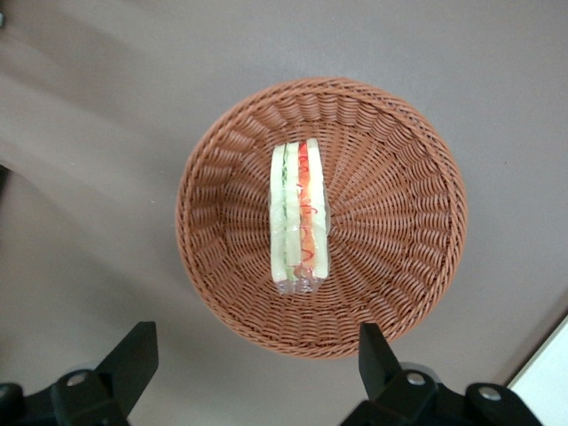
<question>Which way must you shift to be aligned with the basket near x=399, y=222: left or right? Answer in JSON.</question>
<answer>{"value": "right"}</answer>
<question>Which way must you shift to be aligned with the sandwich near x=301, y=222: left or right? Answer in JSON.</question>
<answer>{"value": "right"}</answer>
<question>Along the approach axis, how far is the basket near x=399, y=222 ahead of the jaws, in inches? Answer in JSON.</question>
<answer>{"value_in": 8.7}</answer>
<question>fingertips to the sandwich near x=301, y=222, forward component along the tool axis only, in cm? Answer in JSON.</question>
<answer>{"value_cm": 14.2}</answer>
